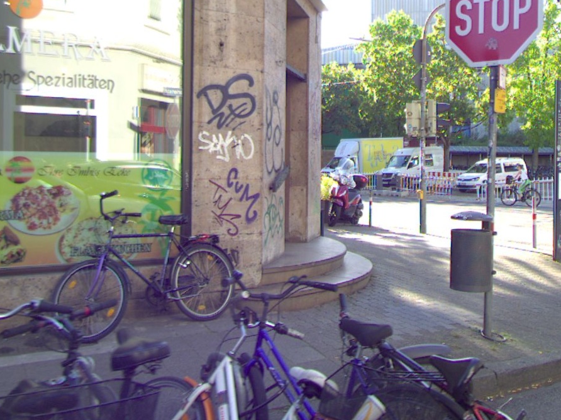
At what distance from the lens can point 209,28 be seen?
5770 millimetres

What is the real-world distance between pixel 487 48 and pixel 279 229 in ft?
9.42

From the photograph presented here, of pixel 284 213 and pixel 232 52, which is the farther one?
pixel 284 213

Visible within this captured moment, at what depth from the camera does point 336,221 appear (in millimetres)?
15098

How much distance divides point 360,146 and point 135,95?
35209 millimetres

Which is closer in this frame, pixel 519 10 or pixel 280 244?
pixel 519 10

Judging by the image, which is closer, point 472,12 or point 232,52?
point 472,12

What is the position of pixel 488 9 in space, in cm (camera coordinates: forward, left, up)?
(533, -185, 171)

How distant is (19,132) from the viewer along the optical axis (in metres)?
9.46

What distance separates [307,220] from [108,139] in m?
3.73

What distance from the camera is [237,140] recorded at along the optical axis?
5.96 metres

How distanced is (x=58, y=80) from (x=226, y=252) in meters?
5.36

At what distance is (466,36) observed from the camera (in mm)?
5471

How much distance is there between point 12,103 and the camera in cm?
936

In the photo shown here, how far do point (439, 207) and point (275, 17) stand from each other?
51.3 feet

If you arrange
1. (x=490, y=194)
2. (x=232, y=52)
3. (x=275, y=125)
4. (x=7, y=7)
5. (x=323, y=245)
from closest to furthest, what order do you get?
(x=7, y=7) < (x=232, y=52) < (x=275, y=125) < (x=323, y=245) < (x=490, y=194)

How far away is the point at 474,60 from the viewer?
542cm

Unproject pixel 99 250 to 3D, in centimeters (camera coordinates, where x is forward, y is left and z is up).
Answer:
(520, 149, -31)

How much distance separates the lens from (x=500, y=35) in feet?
17.3

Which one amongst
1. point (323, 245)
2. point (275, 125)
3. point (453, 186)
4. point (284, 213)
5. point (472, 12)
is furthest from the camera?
point (453, 186)

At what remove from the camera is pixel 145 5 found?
7368 mm

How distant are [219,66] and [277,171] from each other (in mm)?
1385

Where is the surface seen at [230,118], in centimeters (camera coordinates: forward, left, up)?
(594, 48, 85)
